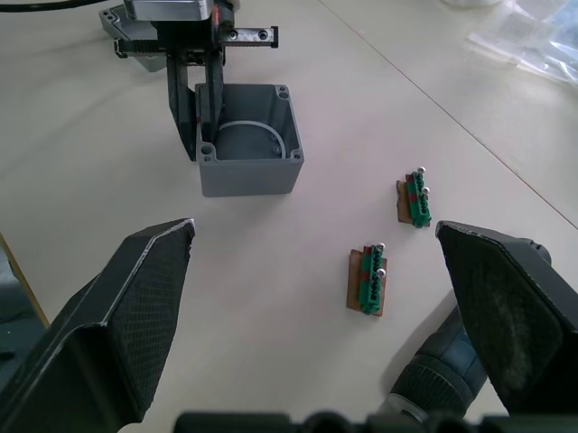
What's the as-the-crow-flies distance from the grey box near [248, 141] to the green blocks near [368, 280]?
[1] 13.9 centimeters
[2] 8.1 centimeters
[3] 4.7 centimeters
1
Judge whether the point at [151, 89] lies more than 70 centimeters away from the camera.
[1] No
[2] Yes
1
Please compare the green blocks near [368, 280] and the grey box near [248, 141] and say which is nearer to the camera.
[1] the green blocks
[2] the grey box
1
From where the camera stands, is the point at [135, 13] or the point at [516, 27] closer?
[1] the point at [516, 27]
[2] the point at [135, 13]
2
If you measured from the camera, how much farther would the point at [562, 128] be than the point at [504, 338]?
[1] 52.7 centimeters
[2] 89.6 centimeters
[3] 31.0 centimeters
3
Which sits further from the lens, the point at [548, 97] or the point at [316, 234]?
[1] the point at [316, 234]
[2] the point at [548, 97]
2
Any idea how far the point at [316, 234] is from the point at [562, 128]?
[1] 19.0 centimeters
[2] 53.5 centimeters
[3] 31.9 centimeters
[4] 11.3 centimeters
3
